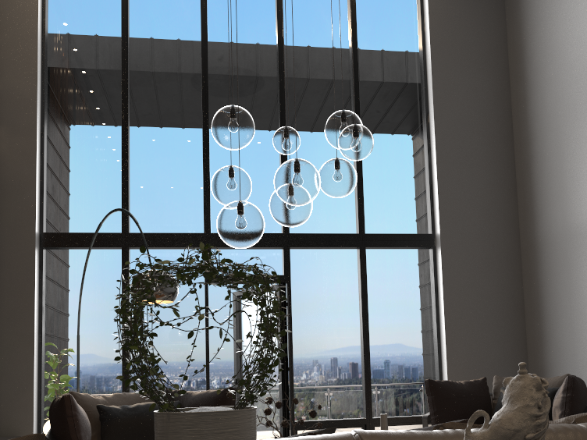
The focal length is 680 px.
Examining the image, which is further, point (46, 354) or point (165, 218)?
point (165, 218)

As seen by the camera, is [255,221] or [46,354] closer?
[255,221]

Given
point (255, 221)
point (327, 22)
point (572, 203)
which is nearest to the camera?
point (255, 221)

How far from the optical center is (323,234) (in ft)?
25.0

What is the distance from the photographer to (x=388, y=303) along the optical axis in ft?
25.1

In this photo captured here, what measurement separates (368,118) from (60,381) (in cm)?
447

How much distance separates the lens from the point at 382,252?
777 centimetres

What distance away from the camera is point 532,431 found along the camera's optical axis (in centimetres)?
144

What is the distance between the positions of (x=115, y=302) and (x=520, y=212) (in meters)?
4.61

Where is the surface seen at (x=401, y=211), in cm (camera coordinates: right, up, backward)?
(125, 10, -791)

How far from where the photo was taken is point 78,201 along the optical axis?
24.5 feet

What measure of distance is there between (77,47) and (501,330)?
221 inches

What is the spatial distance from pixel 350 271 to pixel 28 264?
3379 millimetres

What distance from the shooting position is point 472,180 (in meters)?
7.82

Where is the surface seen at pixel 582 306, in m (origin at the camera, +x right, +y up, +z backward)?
(2.77, -0.83, -6.39)

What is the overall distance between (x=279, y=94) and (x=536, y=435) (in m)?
6.77

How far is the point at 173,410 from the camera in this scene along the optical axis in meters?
1.40

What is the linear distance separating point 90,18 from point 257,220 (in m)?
5.47

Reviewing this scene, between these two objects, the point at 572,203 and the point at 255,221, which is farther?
the point at 572,203

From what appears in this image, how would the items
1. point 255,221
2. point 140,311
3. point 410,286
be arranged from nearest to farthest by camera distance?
point 140,311, point 255,221, point 410,286

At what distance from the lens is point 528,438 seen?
1.43m

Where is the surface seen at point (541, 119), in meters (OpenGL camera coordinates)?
(2.65, 1.06, -7.36)

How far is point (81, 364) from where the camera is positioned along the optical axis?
23.2ft
